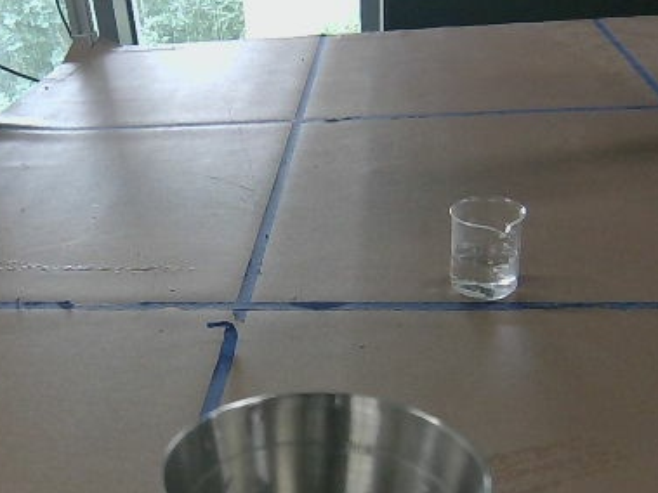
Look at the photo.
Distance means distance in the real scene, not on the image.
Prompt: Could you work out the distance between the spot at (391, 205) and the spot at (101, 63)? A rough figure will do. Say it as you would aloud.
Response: Twenty-seven inches.

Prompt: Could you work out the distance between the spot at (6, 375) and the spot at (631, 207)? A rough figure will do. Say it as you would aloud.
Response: Twenty inches.

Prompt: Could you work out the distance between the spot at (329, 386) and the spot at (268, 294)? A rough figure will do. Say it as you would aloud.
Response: Five inches.

